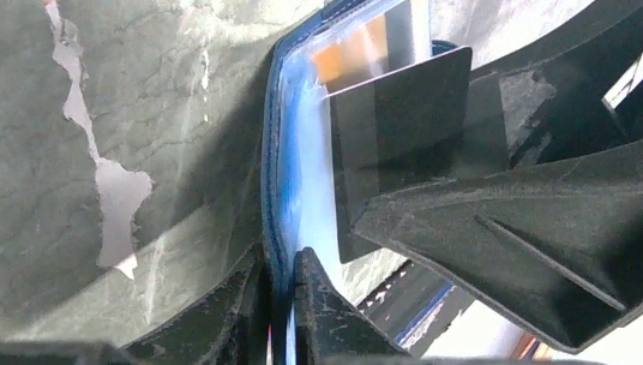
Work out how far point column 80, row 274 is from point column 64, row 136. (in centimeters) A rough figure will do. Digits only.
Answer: 4
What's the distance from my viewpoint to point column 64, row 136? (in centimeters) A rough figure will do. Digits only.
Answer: 12
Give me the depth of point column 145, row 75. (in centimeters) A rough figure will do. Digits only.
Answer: 13
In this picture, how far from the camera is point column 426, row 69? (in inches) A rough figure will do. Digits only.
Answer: 7
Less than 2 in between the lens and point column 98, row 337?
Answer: no
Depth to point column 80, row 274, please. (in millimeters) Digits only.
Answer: 135
